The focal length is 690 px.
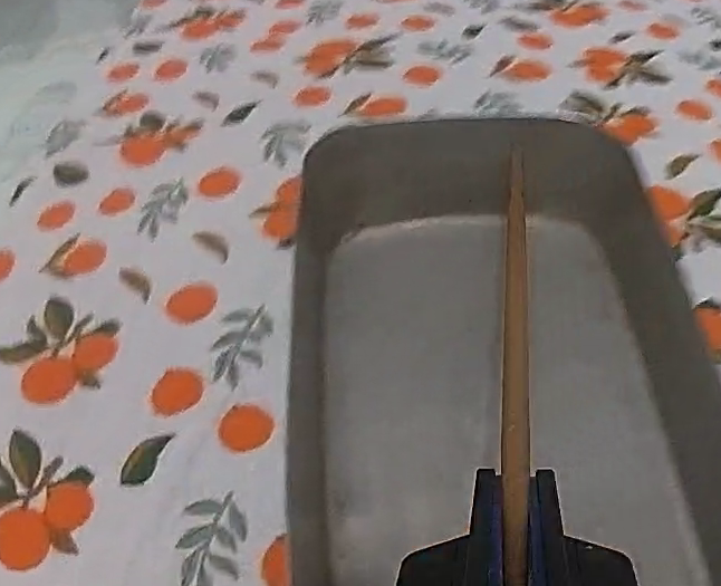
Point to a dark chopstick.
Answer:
(515, 333)

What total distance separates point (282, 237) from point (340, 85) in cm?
12.2

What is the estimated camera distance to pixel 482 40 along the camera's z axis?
0.403 metres

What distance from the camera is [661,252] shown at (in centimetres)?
21.4

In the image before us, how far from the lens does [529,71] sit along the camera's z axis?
37.7 cm

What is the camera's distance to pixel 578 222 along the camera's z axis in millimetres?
284

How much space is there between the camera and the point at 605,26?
41.5cm

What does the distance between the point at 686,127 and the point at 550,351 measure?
0.585 ft

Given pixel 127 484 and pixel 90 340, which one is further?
pixel 90 340

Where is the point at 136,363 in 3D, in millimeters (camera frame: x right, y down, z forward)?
(-90, 27, 263)

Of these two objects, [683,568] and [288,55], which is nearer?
[683,568]

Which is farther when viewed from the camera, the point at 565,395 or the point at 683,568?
the point at 565,395

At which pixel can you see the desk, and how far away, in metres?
[94, 344], 0.271 metres

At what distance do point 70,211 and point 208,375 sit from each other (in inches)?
5.41

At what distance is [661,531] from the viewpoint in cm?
19.6

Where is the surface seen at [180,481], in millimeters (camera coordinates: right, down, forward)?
(-65, 64, 228)

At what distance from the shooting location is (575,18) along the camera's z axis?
1.386ft

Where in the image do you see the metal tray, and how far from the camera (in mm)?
(697, 344), 188 mm

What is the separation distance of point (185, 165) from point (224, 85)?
0.245 ft

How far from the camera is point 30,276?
0.302 m
